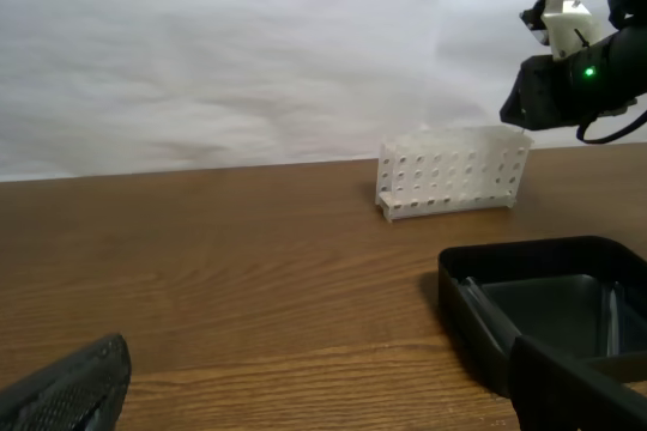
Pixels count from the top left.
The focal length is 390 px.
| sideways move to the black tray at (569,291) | Right by 23 centimeters. |
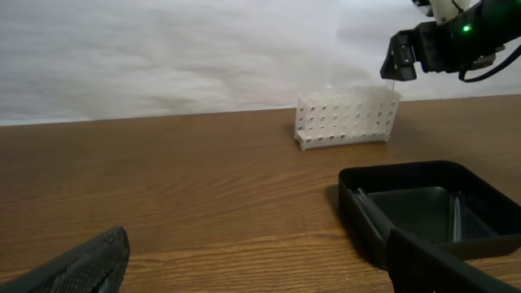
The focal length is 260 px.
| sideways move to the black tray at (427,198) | Right by 23 centimeters. |
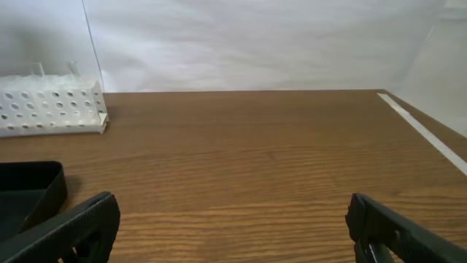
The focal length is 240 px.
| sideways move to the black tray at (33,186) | Left by 27 centimeters. |
